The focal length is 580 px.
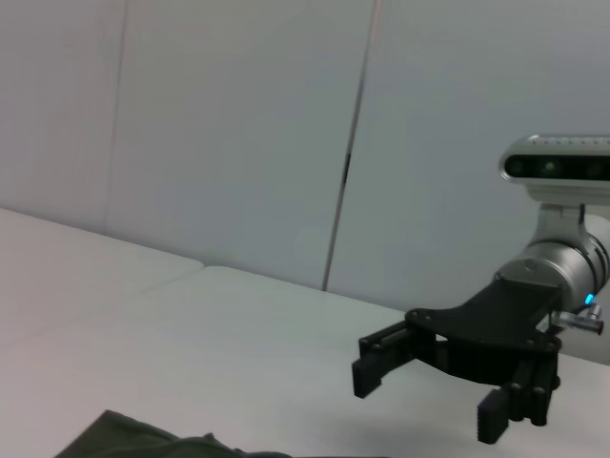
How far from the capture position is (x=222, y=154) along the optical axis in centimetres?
84.7

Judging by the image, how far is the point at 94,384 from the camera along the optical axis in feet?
1.553

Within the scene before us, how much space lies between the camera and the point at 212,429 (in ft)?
1.426

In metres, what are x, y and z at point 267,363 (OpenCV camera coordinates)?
(-0.030, 0.126, 0.562)

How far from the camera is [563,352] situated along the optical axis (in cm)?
74.1

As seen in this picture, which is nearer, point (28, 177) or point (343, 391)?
point (343, 391)

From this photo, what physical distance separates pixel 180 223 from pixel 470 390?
0.498 metres

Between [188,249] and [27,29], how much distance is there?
431 millimetres

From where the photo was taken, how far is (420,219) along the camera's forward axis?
0.771m

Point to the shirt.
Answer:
(143, 447)

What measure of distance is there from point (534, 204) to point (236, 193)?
403 millimetres

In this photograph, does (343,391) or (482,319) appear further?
(343,391)

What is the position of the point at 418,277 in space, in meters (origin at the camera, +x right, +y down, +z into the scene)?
(0.163, 0.060, 0.784)

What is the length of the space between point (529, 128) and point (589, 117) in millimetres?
66

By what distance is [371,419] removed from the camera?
486 millimetres

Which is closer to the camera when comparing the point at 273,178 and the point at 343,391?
the point at 343,391

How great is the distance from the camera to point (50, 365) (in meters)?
0.490

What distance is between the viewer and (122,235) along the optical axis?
3.023 feet
